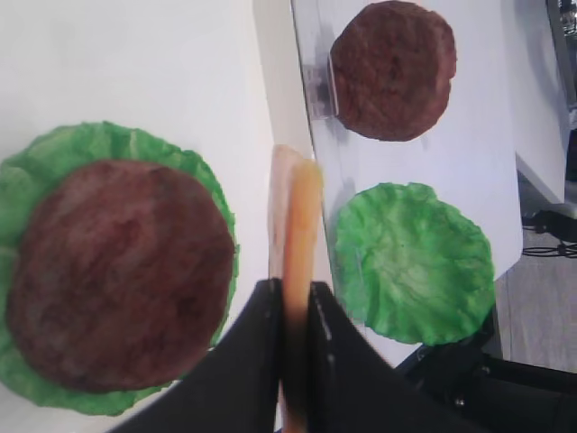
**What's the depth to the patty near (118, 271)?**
6.6 in

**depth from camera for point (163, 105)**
9.1 in

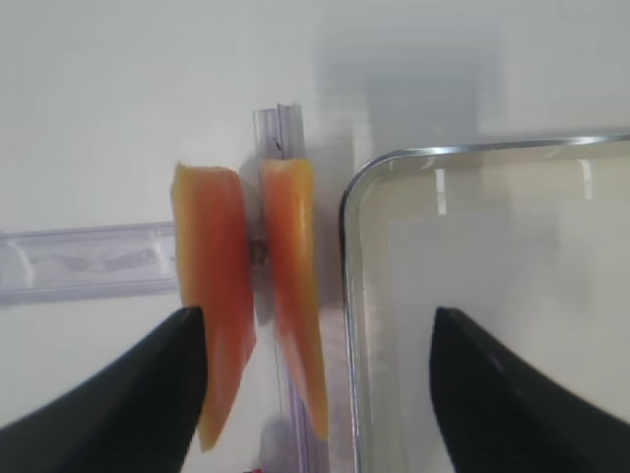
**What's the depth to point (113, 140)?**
9.0 in

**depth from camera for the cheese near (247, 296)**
8.3 in

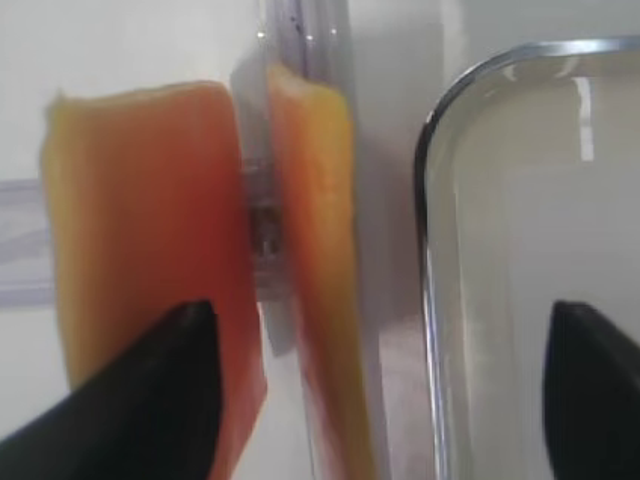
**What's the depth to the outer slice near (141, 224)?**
4.6 in

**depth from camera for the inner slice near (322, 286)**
4.2 in

